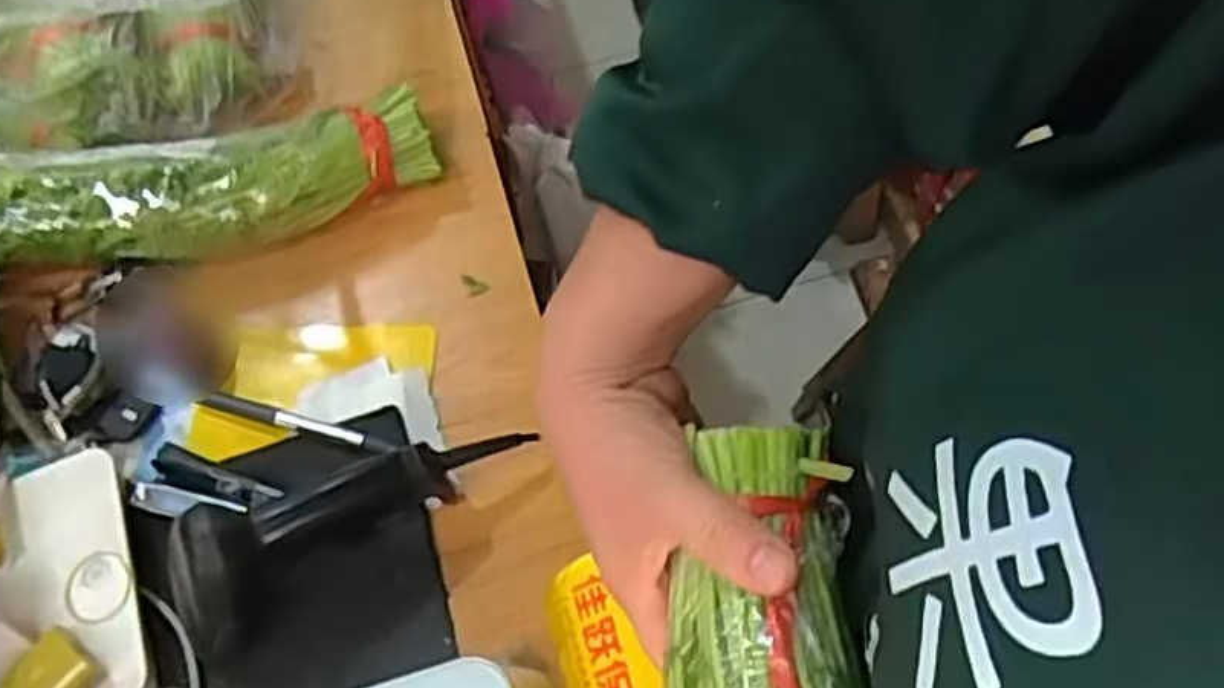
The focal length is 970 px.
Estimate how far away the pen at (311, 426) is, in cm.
57.7
